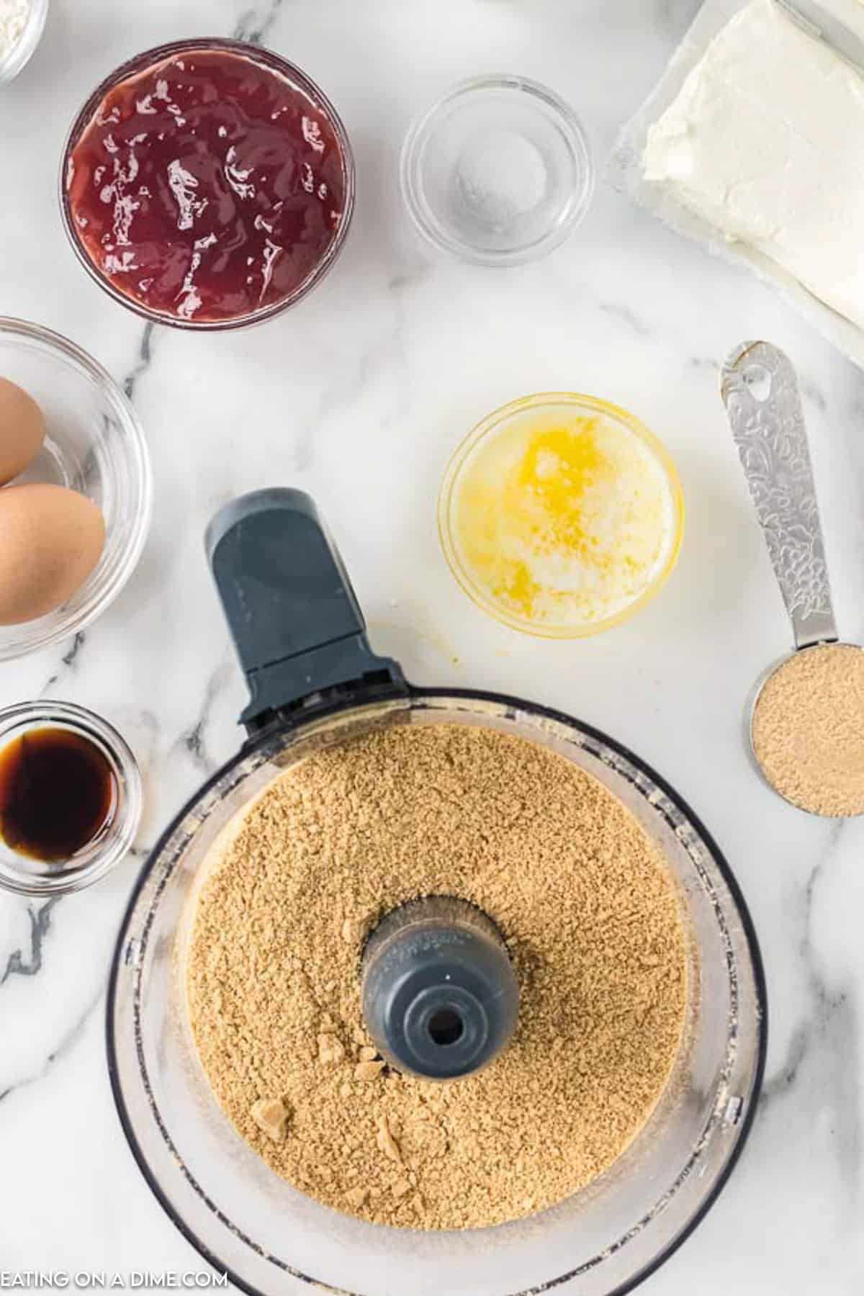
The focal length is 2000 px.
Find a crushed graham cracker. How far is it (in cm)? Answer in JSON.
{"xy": [552, 939], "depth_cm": 64.2}
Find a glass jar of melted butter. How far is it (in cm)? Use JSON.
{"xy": [561, 515], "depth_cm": 69.3}
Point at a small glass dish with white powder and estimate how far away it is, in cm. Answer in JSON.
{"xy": [496, 171], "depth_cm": 71.3}
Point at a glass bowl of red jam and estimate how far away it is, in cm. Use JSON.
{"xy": [206, 184], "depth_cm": 66.5}
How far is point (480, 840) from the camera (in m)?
0.645
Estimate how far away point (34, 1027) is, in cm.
69.6
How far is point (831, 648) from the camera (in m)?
0.690
